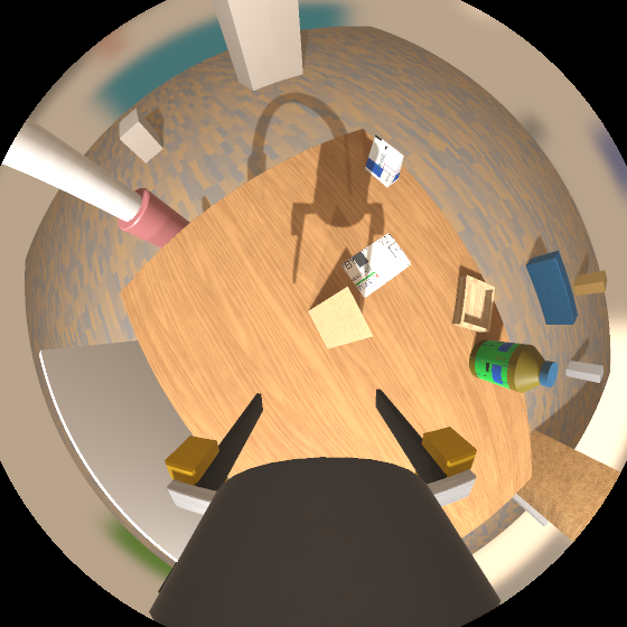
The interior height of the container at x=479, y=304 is 17 millimetres.
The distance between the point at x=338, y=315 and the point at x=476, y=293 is 231 millimetres.
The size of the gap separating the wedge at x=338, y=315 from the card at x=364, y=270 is 24 millimetres.
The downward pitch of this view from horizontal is 88°.
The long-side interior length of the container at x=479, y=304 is 63 millimetres.
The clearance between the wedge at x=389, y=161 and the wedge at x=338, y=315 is 186 millimetres.
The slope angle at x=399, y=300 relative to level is 0°.
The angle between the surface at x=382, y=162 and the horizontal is 90°.
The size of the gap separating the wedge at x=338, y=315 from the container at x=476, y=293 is 144 millimetres.
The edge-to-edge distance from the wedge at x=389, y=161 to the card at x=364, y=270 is 81 millimetres.
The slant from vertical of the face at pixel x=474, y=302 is 90°.
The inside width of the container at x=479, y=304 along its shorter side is 54 millimetres.
